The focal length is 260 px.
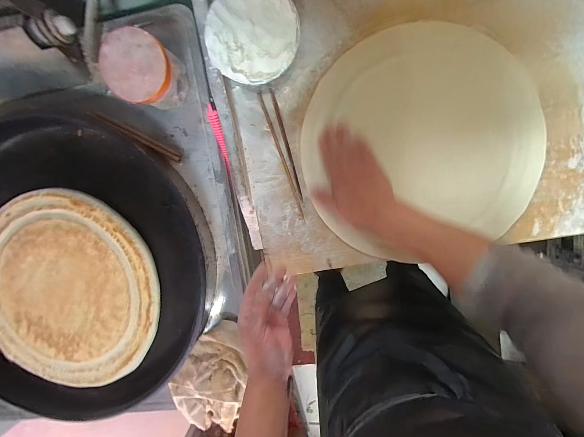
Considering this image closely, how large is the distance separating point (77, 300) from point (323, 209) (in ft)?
1.586

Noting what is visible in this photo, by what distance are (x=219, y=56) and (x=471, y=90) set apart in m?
0.393

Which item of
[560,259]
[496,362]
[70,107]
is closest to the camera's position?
[496,362]

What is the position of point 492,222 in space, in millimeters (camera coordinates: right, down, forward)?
(334, 6, 426)

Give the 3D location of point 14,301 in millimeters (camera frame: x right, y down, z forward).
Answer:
(-520, 156, 480)

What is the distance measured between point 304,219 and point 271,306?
0.158 metres

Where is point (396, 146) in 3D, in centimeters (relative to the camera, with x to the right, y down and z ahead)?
(17.8, -12.3, 43.4)

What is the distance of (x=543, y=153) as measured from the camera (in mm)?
412

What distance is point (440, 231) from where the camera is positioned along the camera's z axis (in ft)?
1.131

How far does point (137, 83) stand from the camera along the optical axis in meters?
0.368

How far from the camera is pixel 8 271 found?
0.469 m

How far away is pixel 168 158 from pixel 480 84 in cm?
54.1

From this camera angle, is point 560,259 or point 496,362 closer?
point 496,362

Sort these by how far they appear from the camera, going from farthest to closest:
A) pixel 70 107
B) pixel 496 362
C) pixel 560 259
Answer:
pixel 560 259 → pixel 70 107 → pixel 496 362

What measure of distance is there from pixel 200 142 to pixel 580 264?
860 mm

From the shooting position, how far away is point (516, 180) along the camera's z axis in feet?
1.375

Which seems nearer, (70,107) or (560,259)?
(70,107)

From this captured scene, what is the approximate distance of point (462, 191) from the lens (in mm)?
435

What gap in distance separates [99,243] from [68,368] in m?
0.264

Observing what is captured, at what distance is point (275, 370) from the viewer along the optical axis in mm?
340

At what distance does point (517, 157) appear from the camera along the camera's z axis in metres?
0.417

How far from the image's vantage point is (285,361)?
0.361 meters

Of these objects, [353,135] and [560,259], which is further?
[560,259]
